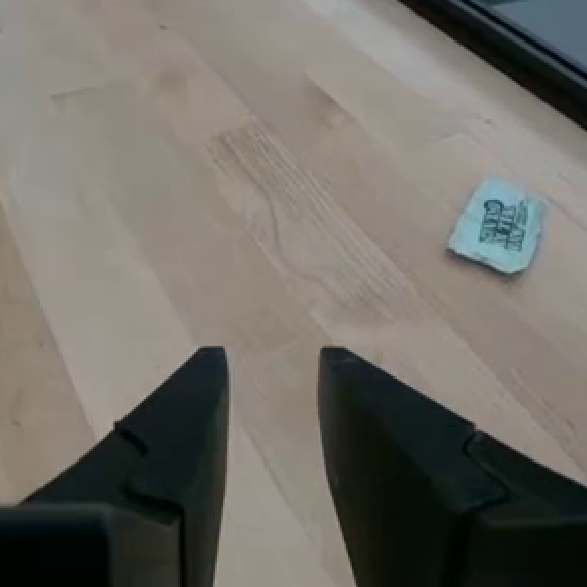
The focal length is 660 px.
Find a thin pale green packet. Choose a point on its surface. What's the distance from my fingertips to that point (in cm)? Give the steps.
Where the fingertips would meet: pixel (269, 373), depth ≈ 10.9 cm
Thin pale green packet: pixel (500, 219), depth ≈ 29.6 cm
Forward = object depth − fingertip depth = 29.6 − 10.9 = 18.7 cm
Right of the fingertips ≈ 12.3 cm
Down from the fingertips ≈ -3.8 cm
Straight-line distance = √(forward² + right² + down²) = √(18.7² + 12.3² + (-3.8)²) = 22.7 cm
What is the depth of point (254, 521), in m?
0.199
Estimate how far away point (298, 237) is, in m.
0.286
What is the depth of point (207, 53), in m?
0.392
